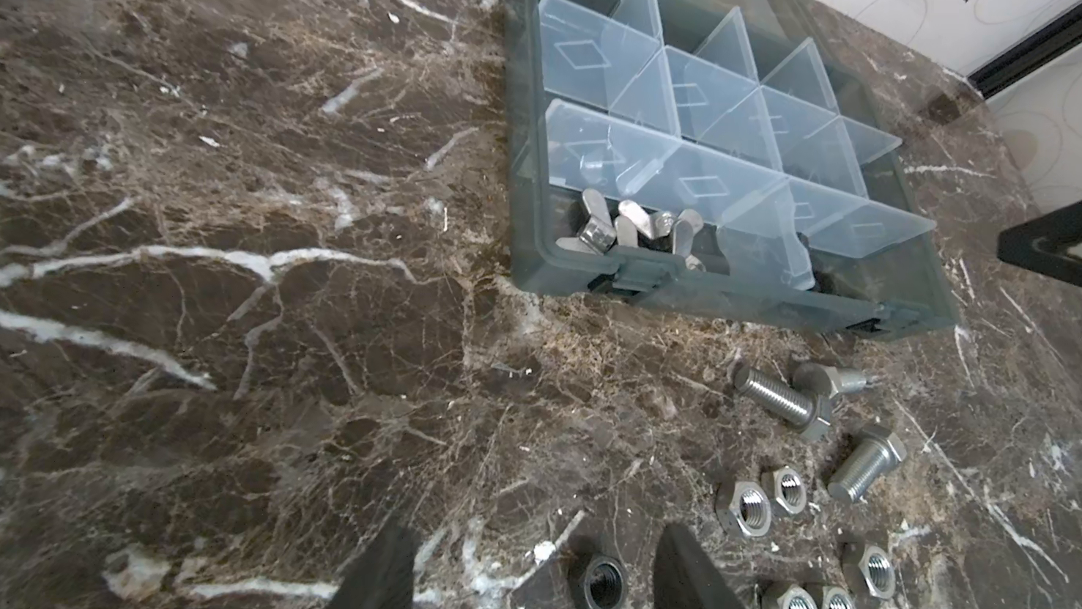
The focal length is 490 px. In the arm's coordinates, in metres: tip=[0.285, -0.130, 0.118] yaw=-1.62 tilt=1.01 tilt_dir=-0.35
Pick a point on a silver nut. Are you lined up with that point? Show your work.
Silver nut: at (744, 506)
Where the gripper would land if it went straight down: (408, 549)
Offset right in the picture ≈ 0.168 m
Offset up in the picture ≈ 0.017 m
Picture right, in the arm's axes = (cos(yaw), sin(yaw)) = (cos(-1.62), sin(-1.62)) = (-0.049, -0.999)
Picture up, in the arm's axes = (-sin(yaw), cos(yaw)) = (0.999, -0.049)
Move = offset right * picture right + offset up * picture up = 0.168 * (-0.049, -0.999) + 0.017 * (0.999, -0.049) = (0.009, -0.169) m
New position = tip + move = (0.285, -0.130) + (0.009, -0.169) = (0.294, -0.299) m
Distance to move = sqrt(0.009^2 + (-0.169)^2) = 0.169 m
Lined up (within 0.02 m)? 0.169 >= 0.02, so no
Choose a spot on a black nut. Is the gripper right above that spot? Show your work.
Black nut: at (598, 573)
Where the gripper would land if it went straight down: (408, 549)
Offset right in the picture ≈ 0.079 m
Offset up in the picture ≈ -0.009 m
Picture right, in the arm's axes = (cos(yaw), sin(yaw)) = (cos(-1.62), sin(-1.62)) = (-0.049, -0.999)
Picture up, in the arm's axes = (-sin(yaw), cos(yaw)) = (0.999, -0.049)
Move = offset right * picture right + offset up * picture up = 0.079 * (-0.049, -0.999) + (-0.009) * (0.999, -0.049) = (-0.013, -0.078) m
New position = tip + move = (0.285, -0.130) + (-0.013, -0.078) = (0.272, -0.208) m
Distance to move = sqrt((-0.013)^2 + (-0.078)^2) = 0.079 m
Lined up (within 0.02 m)? 0.079 >= 0.02, so no
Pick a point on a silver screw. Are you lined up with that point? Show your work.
Silver screw: at (876, 456)
Where the gripper would land if it went straight down: (408, 549)
Offset right in the picture ≈ 0.259 m
Offset up in the picture ≈ 0.042 m
Picture right, in the arm's axes = (cos(yaw), sin(yaw)) = (cos(-1.62), sin(-1.62)) = (-0.049, -0.999)
Picture up, in the arm's axes = (-sin(yaw), cos(yaw)) = (0.999, -0.049)
Move = offset right * picture right + offset up * picture up = 0.259 * (-0.049, -0.999) + 0.042 * (0.999, -0.049) = (0.029, -0.261) m
New position = tip + move = (0.285, -0.130) + (0.029, -0.261) = (0.314, -0.391) m
Distance to move = sqrt(0.029^2 + (-0.261)^2) = 0.263 m
Lined up (within 0.02 m)? 0.263 >= 0.02, so no
